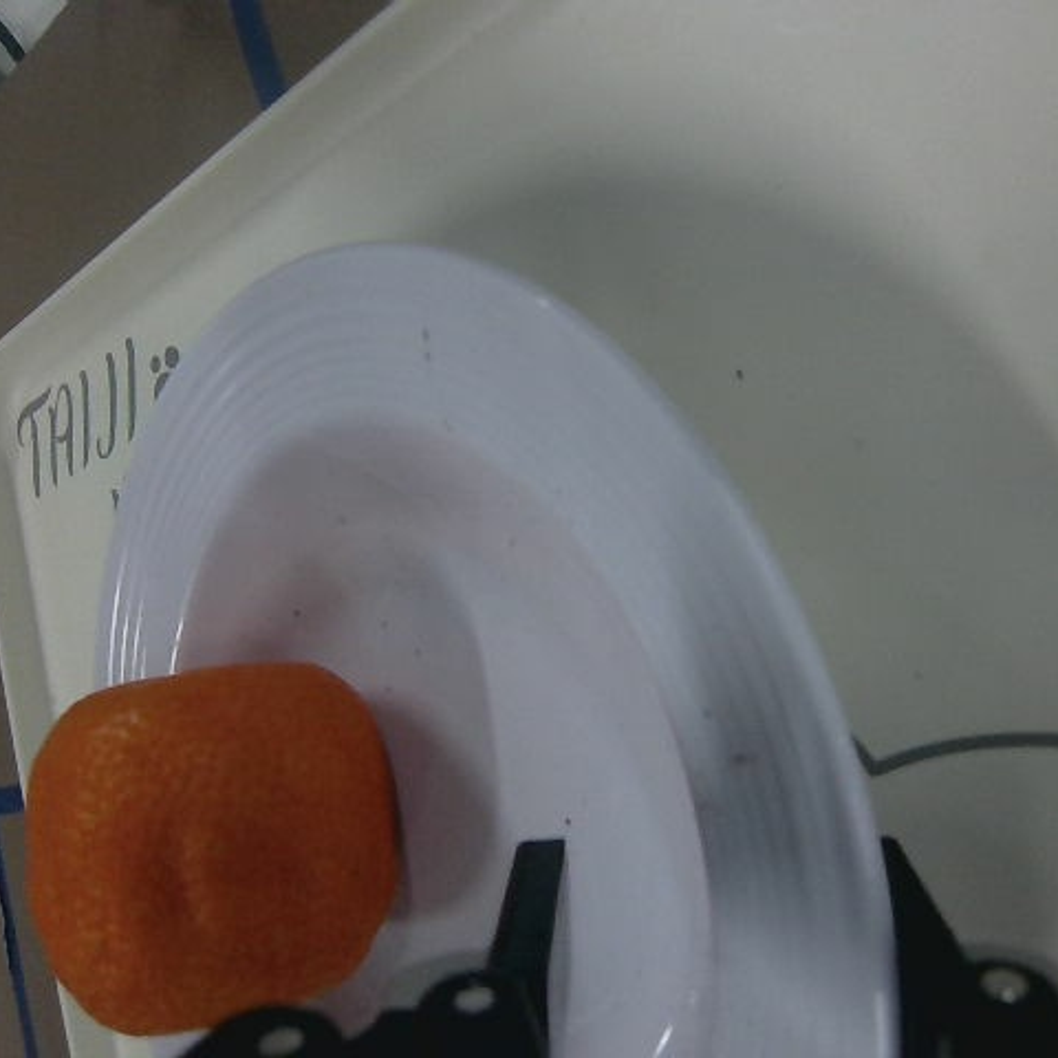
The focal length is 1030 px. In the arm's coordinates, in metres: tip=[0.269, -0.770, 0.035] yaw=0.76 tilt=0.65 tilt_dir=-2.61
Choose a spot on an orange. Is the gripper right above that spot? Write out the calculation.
Orange: pixel (214, 838)
Spot straight below the gripper: (725, 886)
Gap right in the picture ≈ -0.075 m
Gap up in the picture ≈ 0.007 m
Picture right, in the arm's axes = (cos(yaw), sin(yaw)) = (cos(0.76), sin(0.76)) = (0.725, 0.689)
Picture up, in the arm's axes = (-sin(yaw), cos(yaw)) = (-0.689, 0.725)
Move = gap right × picture right + gap up × picture up = -0.075 × (0.725, 0.689) + 0.007 × (-0.689, 0.725) = (-0.059, -0.047) m
Goal = tip + move = (0.269, -0.770) + (-0.059, -0.047) = (0.210, -0.817) m
Distance to move = √((-0.059)² + (-0.047)²) = 0.075 m
Lined up (within 0.02 m)? 0.075 ≥ 0.02, so no
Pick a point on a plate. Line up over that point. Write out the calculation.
Plate: pixel (406, 479)
Spot straight below the gripper: (725, 886)
Gap right in the picture ≈ -0.046 m
Gap up in the picture ≈ 0.067 m
Picture right, in the arm's axes = (cos(yaw), sin(yaw)) = (cos(0.76), sin(0.76)) = (0.725, 0.689)
Picture up, in the arm's axes = (-sin(yaw), cos(yaw)) = (-0.689, 0.725)
Move = gap right × picture right + gap up × picture up = -0.046 × (0.725, 0.689) + 0.067 × (-0.689, 0.725) = (-0.080, 0.017) m
Goal = tip + move = (0.269, -0.770) + (-0.080, 0.017) = (0.189, -0.753) m
Distance to move = √((-0.080)² + 0.017²) = 0.082 m
Lined up before moving (within 0.02 m)? 0.082 ≥ 0.02, so no
